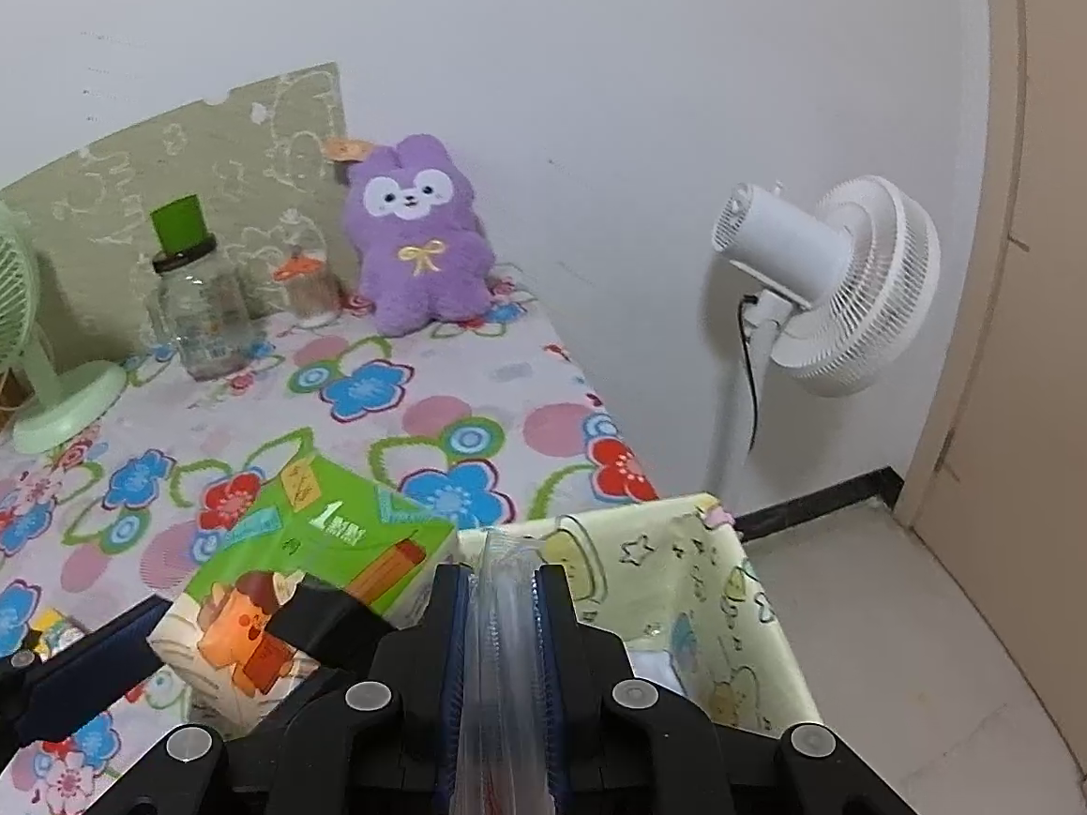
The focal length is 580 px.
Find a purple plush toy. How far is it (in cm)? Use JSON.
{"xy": [409, 208], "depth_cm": 53.4}
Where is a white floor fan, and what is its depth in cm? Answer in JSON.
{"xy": [847, 276], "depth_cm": 54.7}
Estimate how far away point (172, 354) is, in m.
0.624
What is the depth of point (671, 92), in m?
0.596
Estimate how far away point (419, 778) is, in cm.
6.6
